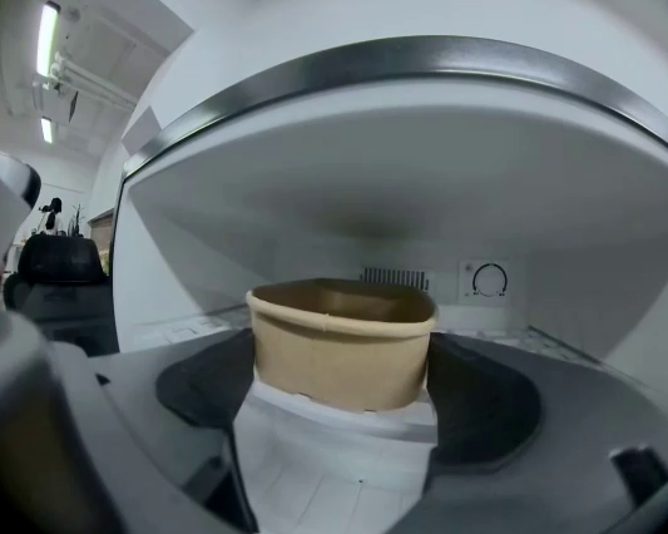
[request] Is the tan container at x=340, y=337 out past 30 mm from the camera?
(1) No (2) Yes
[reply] 2
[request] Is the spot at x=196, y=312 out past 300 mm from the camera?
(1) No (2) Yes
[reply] 1
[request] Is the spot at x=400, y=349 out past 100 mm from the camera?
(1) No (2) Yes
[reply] 1
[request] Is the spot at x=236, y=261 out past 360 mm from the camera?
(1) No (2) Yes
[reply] 1
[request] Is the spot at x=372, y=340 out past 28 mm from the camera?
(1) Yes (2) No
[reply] 1
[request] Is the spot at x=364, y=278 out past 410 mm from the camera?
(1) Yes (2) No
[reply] 2
